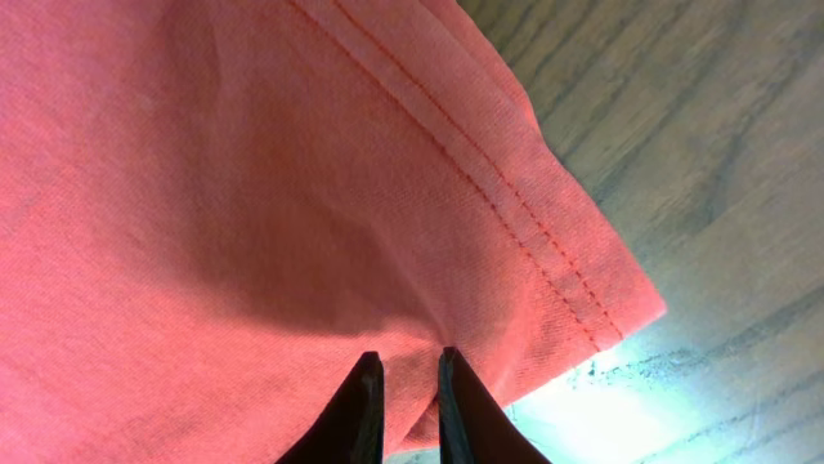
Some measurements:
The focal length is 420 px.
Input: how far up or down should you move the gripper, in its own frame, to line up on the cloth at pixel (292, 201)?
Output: 0.036m up
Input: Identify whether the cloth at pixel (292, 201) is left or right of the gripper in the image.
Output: Left
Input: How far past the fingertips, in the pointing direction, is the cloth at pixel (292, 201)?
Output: 0.022m
